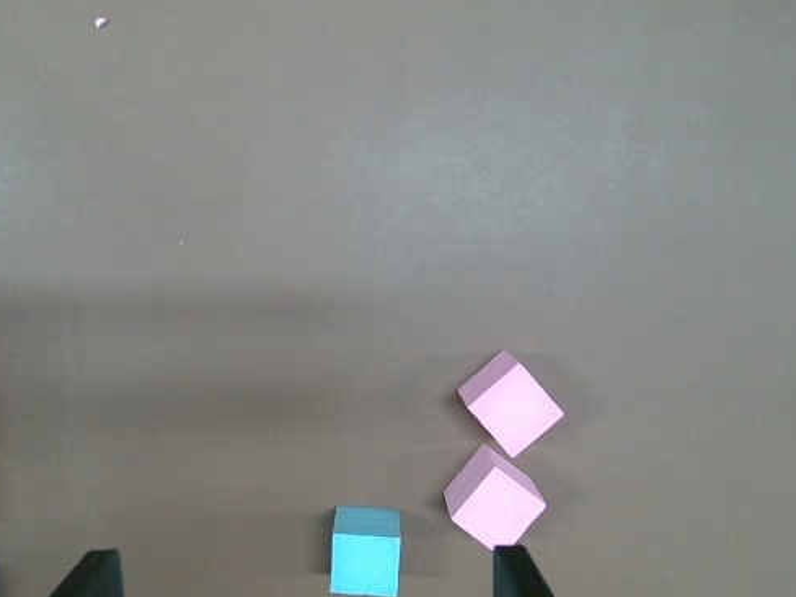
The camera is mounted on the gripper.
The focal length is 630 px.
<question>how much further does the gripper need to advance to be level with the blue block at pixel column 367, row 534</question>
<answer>38.6 centimeters</answer>
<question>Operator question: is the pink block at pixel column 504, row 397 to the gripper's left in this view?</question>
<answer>nope</answer>
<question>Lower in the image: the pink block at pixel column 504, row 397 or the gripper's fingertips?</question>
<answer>the gripper's fingertips</answer>
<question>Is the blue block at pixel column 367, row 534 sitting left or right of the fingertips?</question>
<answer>right</answer>
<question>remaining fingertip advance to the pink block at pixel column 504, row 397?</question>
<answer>37.0 centimeters</answer>
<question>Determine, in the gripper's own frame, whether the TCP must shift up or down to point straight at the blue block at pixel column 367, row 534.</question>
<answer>down</answer>
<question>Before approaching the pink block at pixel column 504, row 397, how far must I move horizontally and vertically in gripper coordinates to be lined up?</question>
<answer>14.5 centimeters to the right, 4.4 centimeters down</answer>
